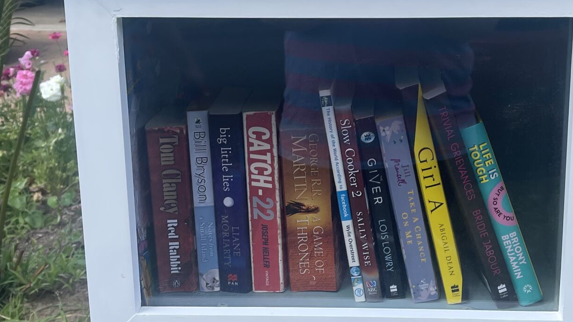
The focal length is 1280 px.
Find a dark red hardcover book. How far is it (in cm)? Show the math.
Location: (469, 197)
Edge pixels: (428, 92), (505, 302)
Span in the image = sqrt((505 - 428)**2 + (302 - 92)**2) = 224 px
True span ~ 23.6 cm
Depth = focal length * true span / span in the image = 1280 * 23.6 / 224 = 134.9 cm
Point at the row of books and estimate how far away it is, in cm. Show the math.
Location: (335, 199)
Edge pixels: (152, 185), (511, 210)
Span in the image = sqrt((511 - 152)**2 + (210 - 185)**2) = 360 px
True span ~ 37.9 cm
Depth = focal length * true span / span in the image = 1280 * 37.9 / 360 = 134.8 cm
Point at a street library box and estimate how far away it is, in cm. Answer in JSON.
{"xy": [351, 40], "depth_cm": 133.9}
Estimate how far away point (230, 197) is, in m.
1.35
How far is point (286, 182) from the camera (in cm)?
135.0
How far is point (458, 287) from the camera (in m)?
1.35
